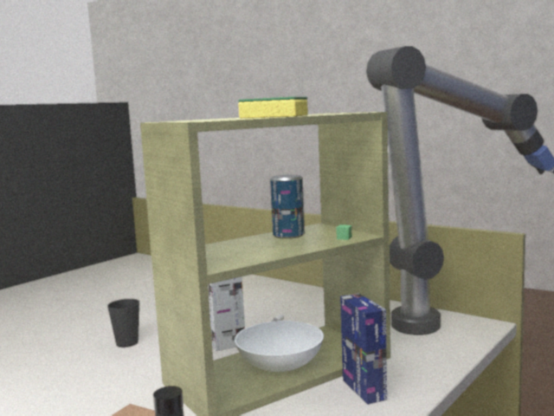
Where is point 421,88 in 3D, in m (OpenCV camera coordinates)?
(0.311, -0.256, 1.237)

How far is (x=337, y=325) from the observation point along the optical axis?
4.257 ft

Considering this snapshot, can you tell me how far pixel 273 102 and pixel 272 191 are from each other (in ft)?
0.674

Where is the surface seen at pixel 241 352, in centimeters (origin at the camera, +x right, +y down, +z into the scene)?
(-6.6, 27.3, 109.8)

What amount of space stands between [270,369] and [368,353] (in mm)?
202

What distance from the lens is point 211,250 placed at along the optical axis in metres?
1.094

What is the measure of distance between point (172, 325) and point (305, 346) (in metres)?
0.293

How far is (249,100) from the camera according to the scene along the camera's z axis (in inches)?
40.49

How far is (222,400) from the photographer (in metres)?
1.015

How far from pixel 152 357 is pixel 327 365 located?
38.4cm

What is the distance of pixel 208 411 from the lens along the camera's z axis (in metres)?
0.957

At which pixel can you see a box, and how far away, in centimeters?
(363, 347), 99.4 centimeters

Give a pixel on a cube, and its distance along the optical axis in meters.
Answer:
(344,232), 1.122 meters

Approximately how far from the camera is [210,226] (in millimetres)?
1926

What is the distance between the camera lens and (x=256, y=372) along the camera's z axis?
3.670ft

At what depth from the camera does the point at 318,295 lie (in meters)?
1.607

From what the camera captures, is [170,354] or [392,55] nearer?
[170,354]

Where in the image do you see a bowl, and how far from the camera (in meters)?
(279, 343), 1.210 meters

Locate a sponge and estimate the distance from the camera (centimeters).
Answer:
[273, 107], 101.4 centimeters

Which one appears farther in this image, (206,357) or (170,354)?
(170,354)

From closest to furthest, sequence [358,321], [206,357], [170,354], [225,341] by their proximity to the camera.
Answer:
[206,357] → [358,321] → [170,354] → [225,341]
